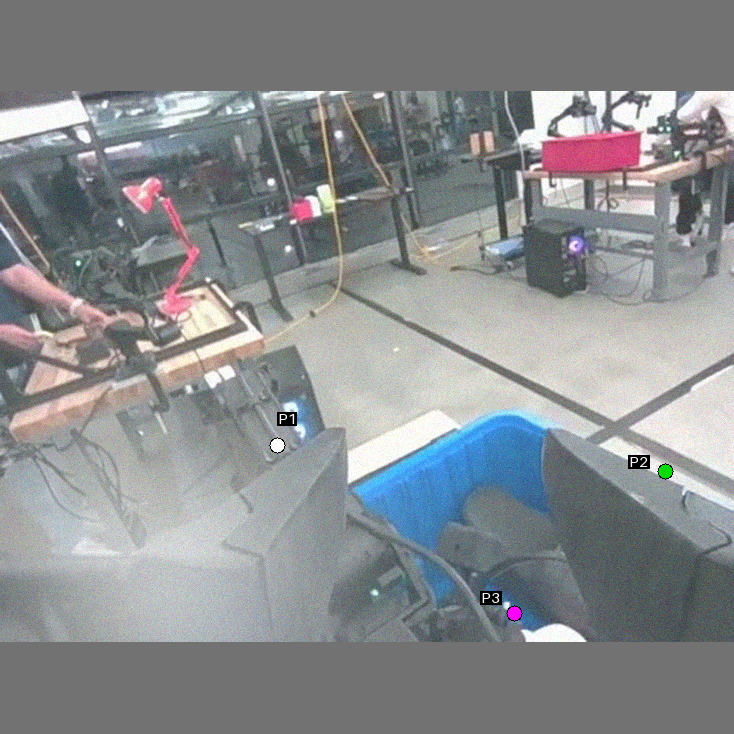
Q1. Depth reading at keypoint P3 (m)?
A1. It's about 0.62 m away.

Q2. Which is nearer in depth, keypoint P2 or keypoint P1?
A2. Keypoint P1 is the nearer one.

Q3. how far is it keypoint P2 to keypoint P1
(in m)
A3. ~1.92 m

